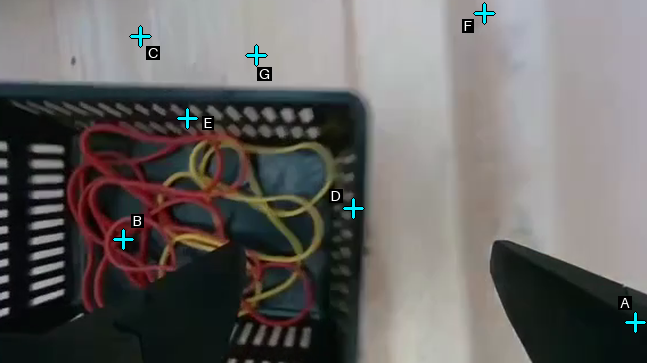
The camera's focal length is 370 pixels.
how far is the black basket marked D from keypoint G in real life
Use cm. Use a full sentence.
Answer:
The distance from keypoint G to the black basket marked D is 10.3 centimetres.
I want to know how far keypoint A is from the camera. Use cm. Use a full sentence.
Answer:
The camera's distance to keypoint A comes out to 6.0 centimetres.
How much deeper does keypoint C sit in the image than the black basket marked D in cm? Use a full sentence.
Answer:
The range offset of keypoint C beyond the black basket marked D is 5.6 centimetres.
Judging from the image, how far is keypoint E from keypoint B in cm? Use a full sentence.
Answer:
The segment joining keypoint E and keypoint B has a length of 8.2 centimetres.
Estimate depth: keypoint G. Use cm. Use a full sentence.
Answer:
Seen from the camera, keypoint G lies at a depth of 19.2 centimetres.
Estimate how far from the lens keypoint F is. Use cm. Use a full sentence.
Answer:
The photo places keypoint F at a depth of 18.5 centimetres.
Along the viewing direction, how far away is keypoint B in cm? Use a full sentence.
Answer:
Measured from the camera, keypoint B is 19.5 centimetres away.
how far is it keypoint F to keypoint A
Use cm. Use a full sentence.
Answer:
Taking depth into account, keypoint F and keypoint A are 16.8 centimetres apart.
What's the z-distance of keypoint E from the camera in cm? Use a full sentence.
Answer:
As far as I can tell, keypoint E is 15.9 centimetres from the camera.
